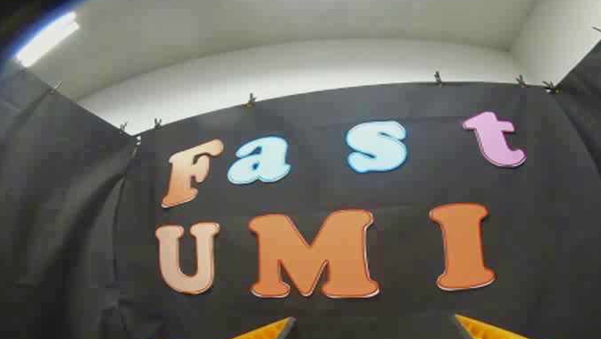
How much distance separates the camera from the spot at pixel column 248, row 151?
Approximately 878 mm.

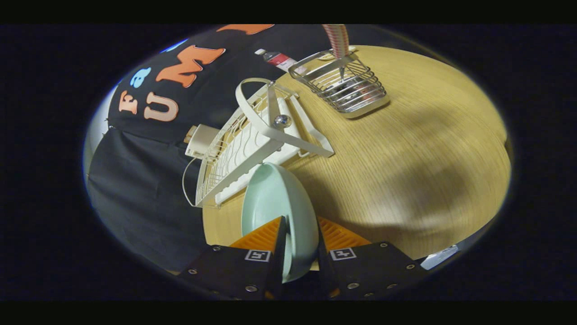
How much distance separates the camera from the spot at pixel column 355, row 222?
Approximately 175 mm.

